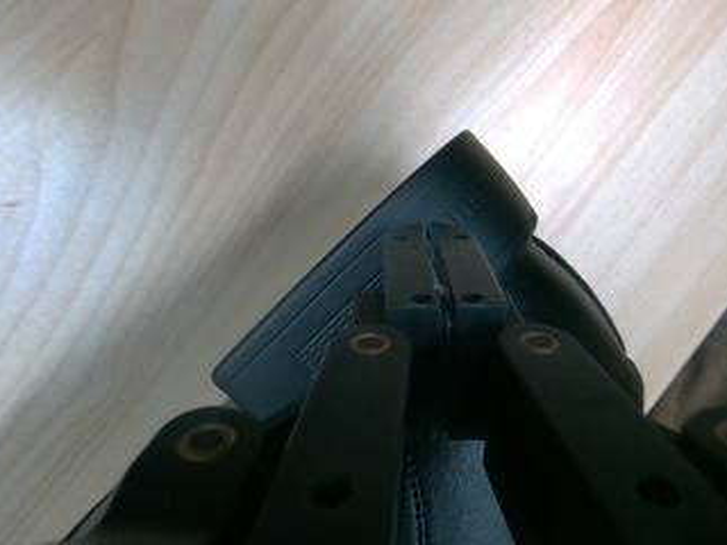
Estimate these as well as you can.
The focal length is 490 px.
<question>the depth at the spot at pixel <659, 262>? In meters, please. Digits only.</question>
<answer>0.205</answer>
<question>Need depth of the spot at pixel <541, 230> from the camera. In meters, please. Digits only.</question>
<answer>0.196</answer>
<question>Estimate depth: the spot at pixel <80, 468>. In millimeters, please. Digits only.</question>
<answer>186</answer>
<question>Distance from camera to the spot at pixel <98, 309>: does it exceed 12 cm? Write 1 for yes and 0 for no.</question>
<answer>1</answer>
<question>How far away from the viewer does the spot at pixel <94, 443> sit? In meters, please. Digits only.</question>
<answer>0.185</answer>
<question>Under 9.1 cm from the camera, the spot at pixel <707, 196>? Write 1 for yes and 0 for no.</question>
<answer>0</answer>
